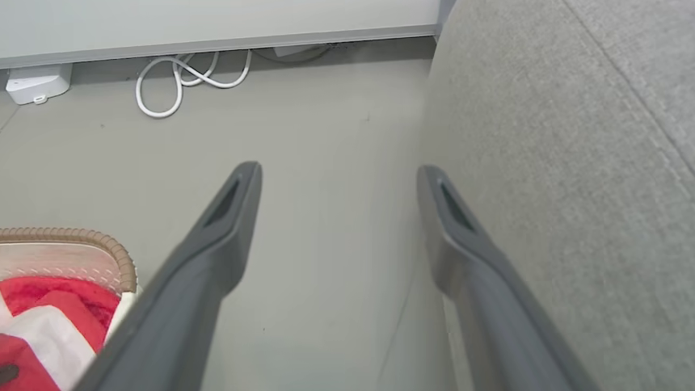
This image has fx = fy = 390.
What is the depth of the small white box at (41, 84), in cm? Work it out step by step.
True span ≈ 10.2 cm
Edges: (6, 88), (69, 81)
Span in the image = sqrt((69 - 6)^2 + (88 - 81)^2) = 63 px
Distance = focal length * true span / span in the image = 390 * 10.2 / 63 = 63.1 cm
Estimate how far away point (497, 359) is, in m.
0.060
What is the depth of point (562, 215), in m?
0.152
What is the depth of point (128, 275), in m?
0.295
